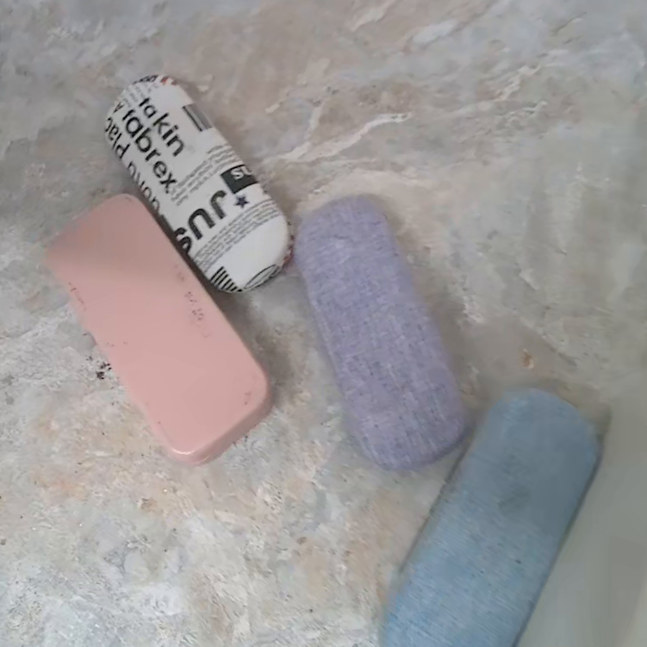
What size is the pink case seen at column 186, row 368 along its longest edge?
=> 169 mm
How wide do my fingers need to spread to hold the pink case seen at column 186, row 368?
=> 69 mm
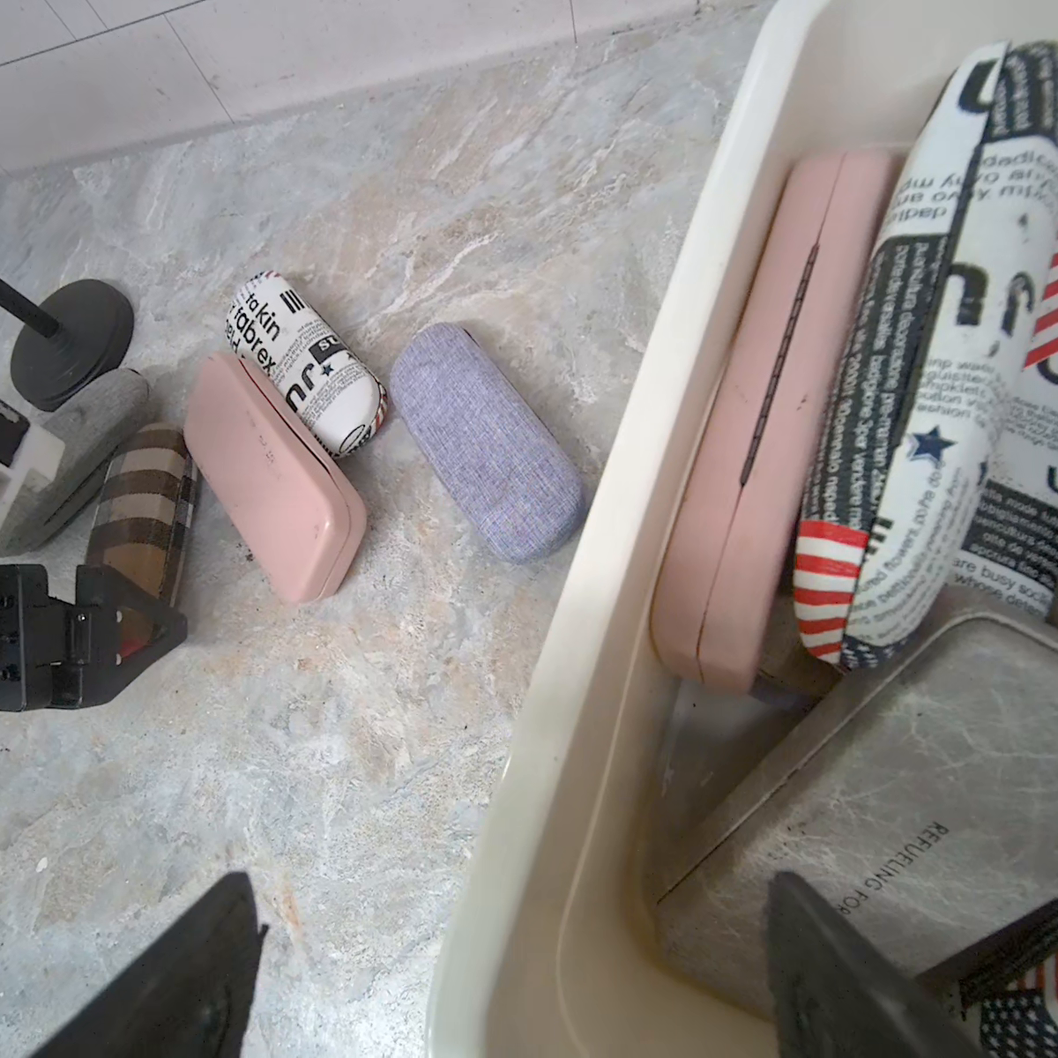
How wide do my fingers need to spread to hold the grey case seen at column 506, row 472?
=> 62 mm
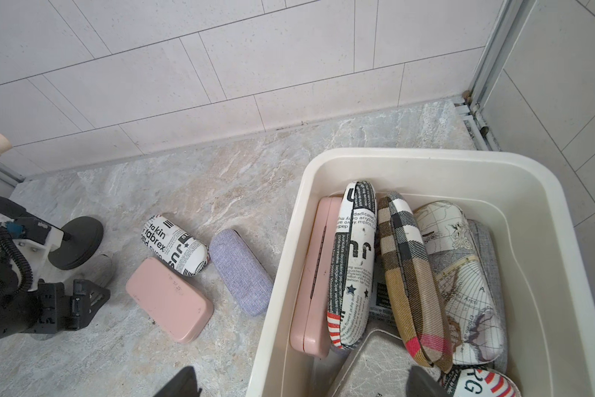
How wide do my fingers need to spread to hold the plaid case seen at column 416, row 302?
=> 38 mm
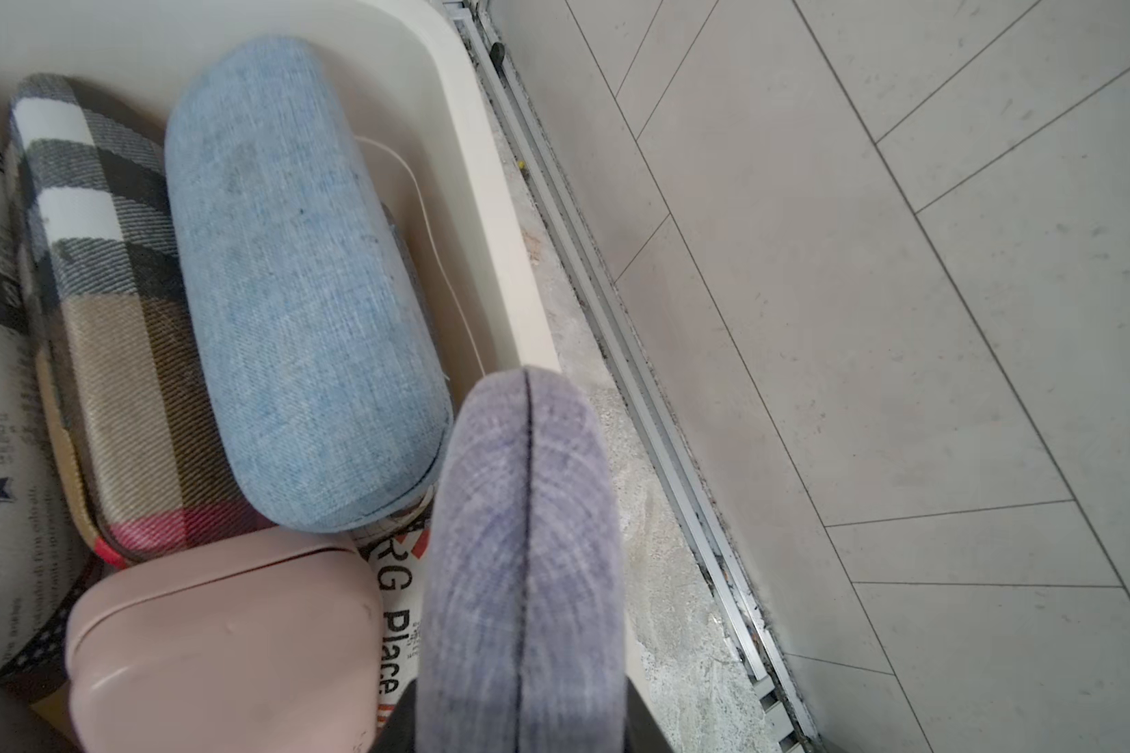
How wide do my fingers need to spread to hold the light blue case seen at column 327, row 391?
=> 61 mm
